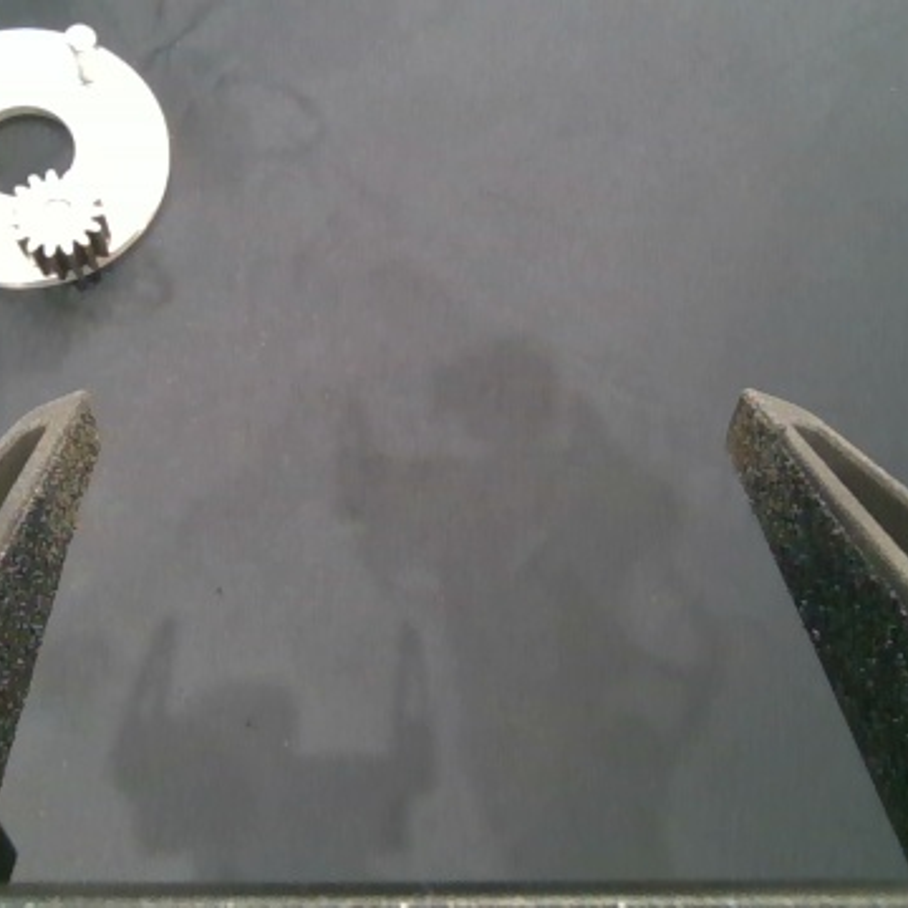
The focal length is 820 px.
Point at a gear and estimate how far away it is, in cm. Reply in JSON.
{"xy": [59, 218], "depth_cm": 35.8}
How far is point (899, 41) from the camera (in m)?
0.470
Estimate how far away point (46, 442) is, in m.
0.109
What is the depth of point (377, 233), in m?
0.409
